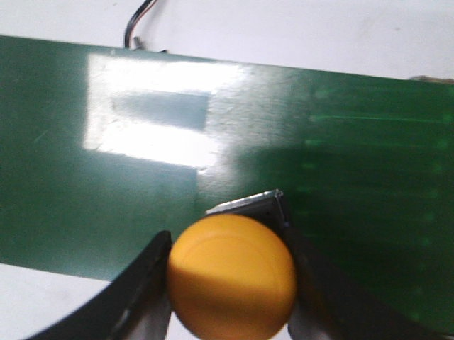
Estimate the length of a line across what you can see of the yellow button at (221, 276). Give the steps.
Physical span ≈ 3.5 cm
Endpoints: (167, 276), (296, 276)
Span in the image = 296 - 167 = 129 px
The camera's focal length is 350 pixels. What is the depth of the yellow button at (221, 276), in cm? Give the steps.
Depth = focal length × physical span / span in the image = 350 × 3.5 / 129 = 9.5 cm
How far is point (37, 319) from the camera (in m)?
0.306
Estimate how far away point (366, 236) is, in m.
0.212
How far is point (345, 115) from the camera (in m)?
0.212
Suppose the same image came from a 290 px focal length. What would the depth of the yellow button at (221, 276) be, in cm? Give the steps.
Depth = focal length × physical span / span in the image = 290 × 3.5 / 129 = 7.9 cm
